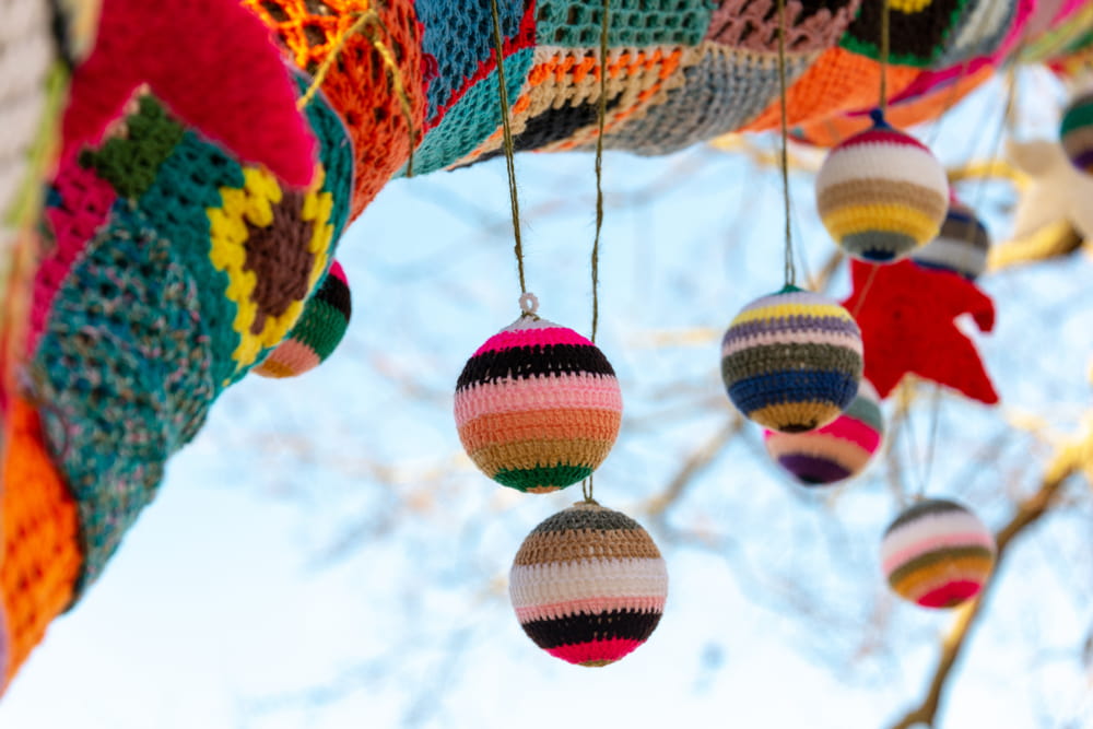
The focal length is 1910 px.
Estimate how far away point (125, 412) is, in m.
0.727
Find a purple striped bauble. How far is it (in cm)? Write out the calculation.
Location: (937, 554)
Edge pixels: (881, 556), (995, 551)
Apparent size = sqrt((995 - 881)^2 + (556 - 551)^2) = 114 px
Actual size ≈ 8.0 cm
Distance from the camera = focal length * actual size / apparent size = 1910 * 8.0 / 114 = 134.0 cm
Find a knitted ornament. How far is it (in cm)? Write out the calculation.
Location: (538, 404)
Edge pixels: (529, 295), (544, 492)
Apparent size = sqrt((544 - 529)^2 + (492 - 295)^2) = 198 px
Actual size ≈ 9.3 cm
Distance from the camera = focal length * actual size / apparent size = 1910 * 9.3 / 198 = 89.7 cm
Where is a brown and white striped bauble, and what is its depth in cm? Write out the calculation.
Location: (588, 585)
Edge pixels: (584, 502), (592, 663)
Apparent size = sqrt((592 - 584)^2 + (663 - 502)^2) = 161 px
Actual size ≈ 8.1 cm
Distance from the camera = focal length * actual size / apparent size = 1910 * 8.1 / 161 = 96.1 cm
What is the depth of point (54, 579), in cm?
70.3
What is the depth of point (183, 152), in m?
0.769
